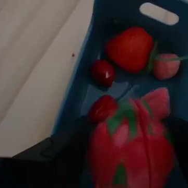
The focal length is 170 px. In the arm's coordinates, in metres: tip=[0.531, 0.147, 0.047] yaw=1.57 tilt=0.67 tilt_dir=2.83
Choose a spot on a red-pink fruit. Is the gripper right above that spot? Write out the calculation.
Red-pink fruit: at (128, 138)
Spot straight below the gripper: (129, 125)
Gap right in the picture: about -0.007 m
Gap up in the picture: about -0.010 m
Picture right, in the arm's axes = (cos(yaw), sin(yaw)) = (cos(1.57), sin(1.57)) = (0.001, 1.000)
Picture up, in the arm's axes = (-sin(yaw), cos(yaw)) = (-1.000, 0.001)
Move = gap right * picture right + gap up * picture up = -0.007 * (0.001, 1.000) + (-0.010) * (-1.000, 0.001) = (0.010, -0.007) m
Target = tip + move = (0.531, 0.147) + (0.010, -0.007) = (0.541, 0.140) m
Length of the move = sqrt(0.010^2 + (-0.007)^2) = 0.012 m
Lined up (within 0.02 m)? 0.012 < 0.02, so yes
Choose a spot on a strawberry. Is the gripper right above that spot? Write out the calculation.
Strawberry: at (129, 49)
Spot straight below the gripper: (129, 125)
Gap right in the picture: about 0.005 m
Gap up in the picture: about 0.062 m
Picture right, in the arm's axes = (cos(yaw), sin(yaw)) = (cos(1.57), sin(1.57)) = (0.001, 1.000)
Picture up, in the arm's axes = (-sin(yaw), cos(yaw)) = (-1.000, 0.001)
Move = gap right * picture right + gap up * picture up = 0.005 * (0.001, 1.000) + 0.062 * (-1.000, 0.001) = (-0.062, 0.005) m
Target = tip + move = (0.531, 0.147) + (-0.062, 0.005) = (0.469, 0.152) m
Length of the move = sqrt((-0.062)^2 + 0.005^2) = 0.062 m
Lined up (within 0.02 m)? 0.062 >= 0.02, so no
